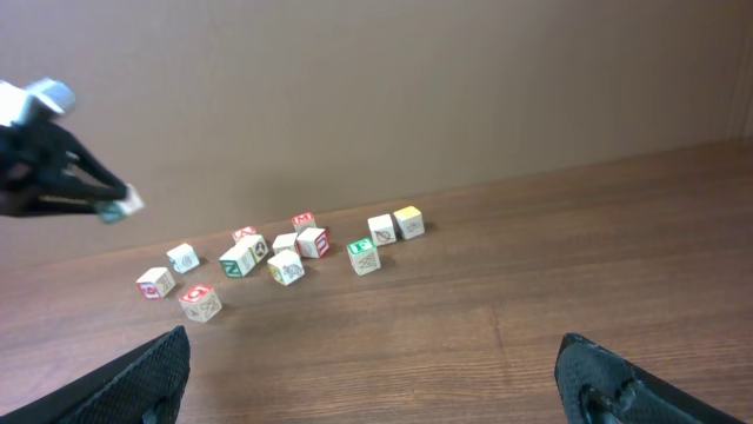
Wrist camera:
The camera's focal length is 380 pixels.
### To bring the red-faced cube seen at (304,222) over to the bee-marked cube seen at (200,300), does the robot need to move it down or up in the image?
Down

### Is the bee-marked cube seen at (200,300) thinner than 2 cm in width? Reply YES or NO.
NO

### camera fixed. does the bee-marked cube seen at (200,300) move left or right to get centred horizontally?
Right

